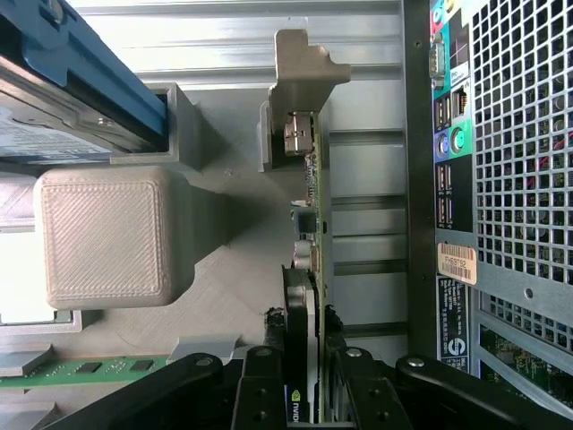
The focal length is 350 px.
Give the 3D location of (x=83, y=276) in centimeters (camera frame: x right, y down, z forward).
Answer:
(-4.0, 1.1, 6.9)

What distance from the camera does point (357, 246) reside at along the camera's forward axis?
0.714 feet

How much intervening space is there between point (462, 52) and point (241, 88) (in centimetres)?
12.1

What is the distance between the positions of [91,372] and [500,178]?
8.84 inches

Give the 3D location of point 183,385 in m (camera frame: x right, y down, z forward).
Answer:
(-0.026, 0.043, 0.089)

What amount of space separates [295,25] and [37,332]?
23.4 cm

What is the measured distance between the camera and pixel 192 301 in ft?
0.688

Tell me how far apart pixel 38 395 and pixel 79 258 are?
7.85 inches

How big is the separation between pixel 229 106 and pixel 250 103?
0.040 feet

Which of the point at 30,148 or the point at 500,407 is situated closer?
the point at 500,407

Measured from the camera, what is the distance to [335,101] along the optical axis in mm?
214

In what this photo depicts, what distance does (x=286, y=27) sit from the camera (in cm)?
21.3

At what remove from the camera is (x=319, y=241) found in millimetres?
140

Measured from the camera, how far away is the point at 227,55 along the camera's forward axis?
212 mm

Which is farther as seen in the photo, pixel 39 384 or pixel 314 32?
pixel 314 32

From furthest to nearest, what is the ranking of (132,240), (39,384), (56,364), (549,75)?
(56,364) > (39,384) > (549,75) > (132,240)

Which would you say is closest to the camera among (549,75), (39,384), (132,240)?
(132,240)

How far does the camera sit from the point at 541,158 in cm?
12.3

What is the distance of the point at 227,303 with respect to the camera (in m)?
0.211

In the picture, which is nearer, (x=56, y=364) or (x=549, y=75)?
(x=549, y=75)

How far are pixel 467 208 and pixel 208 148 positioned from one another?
0.144m

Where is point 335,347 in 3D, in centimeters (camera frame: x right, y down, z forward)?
(1.7, 4.4, 12.1)

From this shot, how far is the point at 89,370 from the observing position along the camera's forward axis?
0.193 m
